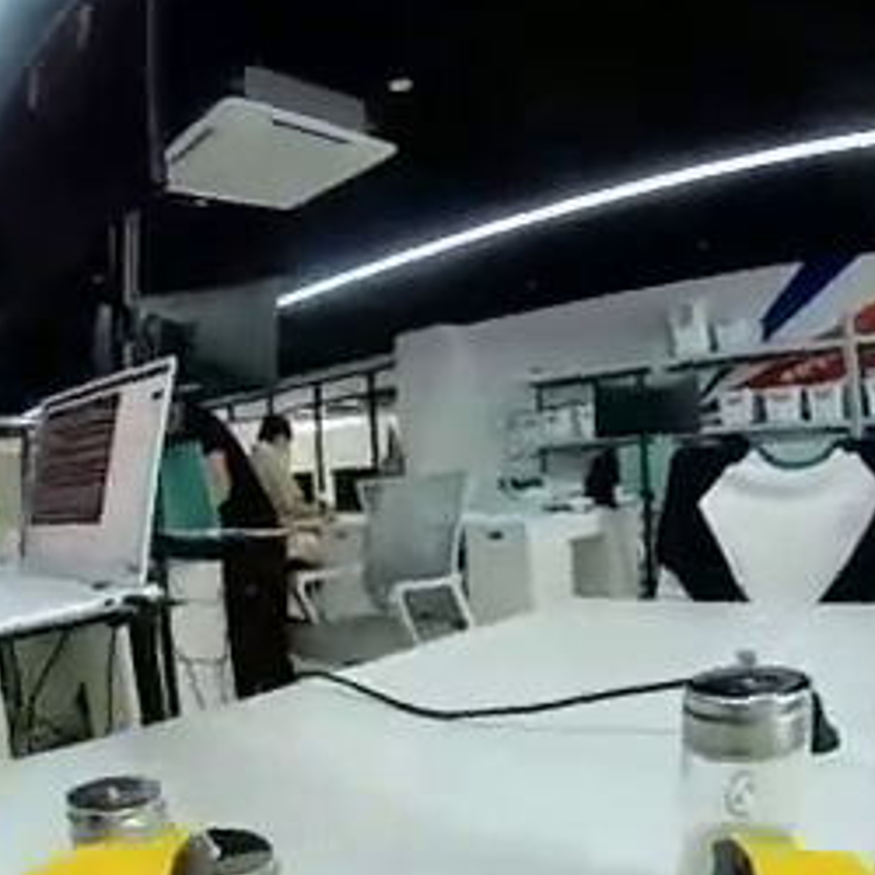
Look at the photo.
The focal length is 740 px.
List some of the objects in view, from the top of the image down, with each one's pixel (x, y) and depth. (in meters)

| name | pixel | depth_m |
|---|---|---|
| white ceiling air conditioner | [281, 141] | 2.880 |
| computer monitor | [222, 341] | 2.020 |
| computer monitor | [96, 446] | 0.790 |
| gray office chair | [411, 558] | 2.438 |

